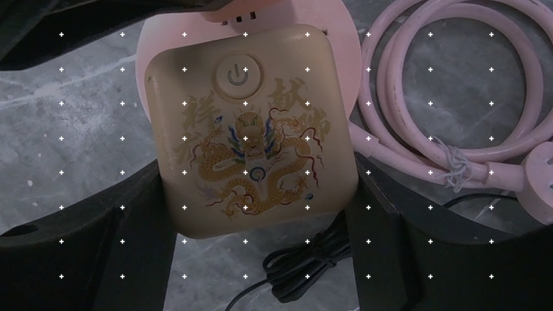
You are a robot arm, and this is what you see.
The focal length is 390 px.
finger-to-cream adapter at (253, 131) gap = 4.0 cm.
